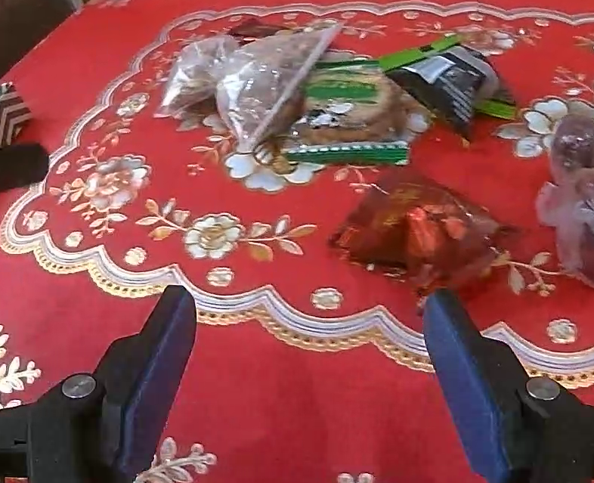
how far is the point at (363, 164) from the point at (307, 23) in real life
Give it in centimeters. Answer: 16.8 cm
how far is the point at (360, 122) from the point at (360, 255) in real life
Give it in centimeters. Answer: 6.9 cm
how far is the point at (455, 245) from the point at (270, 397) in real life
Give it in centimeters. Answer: 8.9 cm
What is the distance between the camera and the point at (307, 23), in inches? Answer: 13.1 in
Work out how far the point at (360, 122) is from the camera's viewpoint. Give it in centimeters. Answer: 22.1 cm
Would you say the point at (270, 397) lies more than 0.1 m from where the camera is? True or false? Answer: true
